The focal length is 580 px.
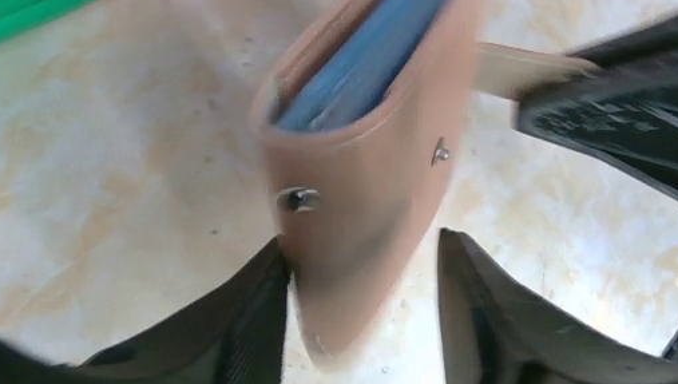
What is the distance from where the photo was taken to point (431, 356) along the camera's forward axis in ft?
0.845

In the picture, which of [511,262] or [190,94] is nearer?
[190,94]

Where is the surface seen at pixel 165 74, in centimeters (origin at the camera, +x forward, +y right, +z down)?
(20.1, -5.9, -4.1)

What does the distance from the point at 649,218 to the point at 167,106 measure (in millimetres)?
276

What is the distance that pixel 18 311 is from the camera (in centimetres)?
18.3

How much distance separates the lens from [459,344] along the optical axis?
0.131 meters

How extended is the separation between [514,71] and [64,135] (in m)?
0.143

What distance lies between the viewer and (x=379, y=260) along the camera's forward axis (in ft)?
0.464

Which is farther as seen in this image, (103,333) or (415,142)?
(103,333)

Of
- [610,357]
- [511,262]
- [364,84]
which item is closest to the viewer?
[610,357]

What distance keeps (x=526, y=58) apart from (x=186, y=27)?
0.116 meters

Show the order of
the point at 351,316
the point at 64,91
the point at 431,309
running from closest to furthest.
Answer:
1. the point at 351,316
2. the point at 64,91
3. the point at 431,309

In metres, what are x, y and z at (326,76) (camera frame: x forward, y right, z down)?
(0.119, -0.002, -0.024)

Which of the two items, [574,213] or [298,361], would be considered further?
[574,213]

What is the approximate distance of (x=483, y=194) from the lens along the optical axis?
0.882ft

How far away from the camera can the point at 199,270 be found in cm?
20.9

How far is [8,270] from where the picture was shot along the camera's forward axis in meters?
0.182

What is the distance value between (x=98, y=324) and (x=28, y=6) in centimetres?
10.1

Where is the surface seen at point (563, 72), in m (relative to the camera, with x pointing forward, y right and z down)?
(0.167, 0.067, -0.035)

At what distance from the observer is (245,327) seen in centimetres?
9.5

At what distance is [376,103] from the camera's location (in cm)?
11.8

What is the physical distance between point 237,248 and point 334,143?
0.116 m

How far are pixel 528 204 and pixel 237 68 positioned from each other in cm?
15.8
